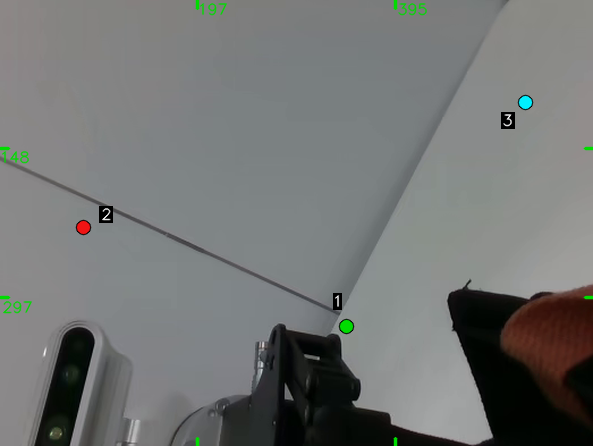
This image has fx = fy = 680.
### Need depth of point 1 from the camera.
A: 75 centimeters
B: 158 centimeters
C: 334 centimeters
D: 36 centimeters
A

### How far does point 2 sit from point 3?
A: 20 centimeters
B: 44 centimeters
B

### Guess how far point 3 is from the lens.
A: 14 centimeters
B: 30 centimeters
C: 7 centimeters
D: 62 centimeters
D

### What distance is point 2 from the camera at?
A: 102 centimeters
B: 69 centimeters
B

